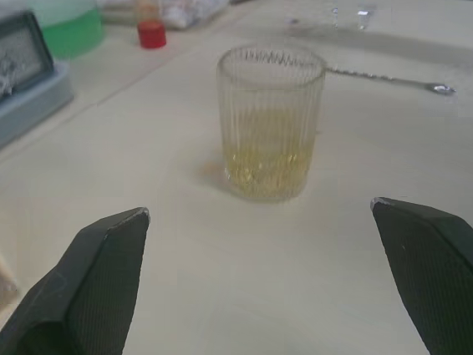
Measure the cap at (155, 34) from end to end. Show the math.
True size ≈ 3.5 cm
Edge pixels: (139, 36), (164, 33)
Size in the image = √((164 − 139)² + (36 − 33)²) = 25 px
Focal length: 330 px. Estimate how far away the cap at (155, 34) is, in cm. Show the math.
Depth = focal length × true size ÷ size in the image = 330 × 3.5 ÷ 25 = 46.2 cm
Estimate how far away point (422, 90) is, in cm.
33.9
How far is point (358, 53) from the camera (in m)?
0.415
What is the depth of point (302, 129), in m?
0.216
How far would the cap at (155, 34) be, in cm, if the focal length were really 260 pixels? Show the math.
Depth = focal length × true size ÷ size in the image = 260 × 3.5 ÷ 25 = 36.4 cm
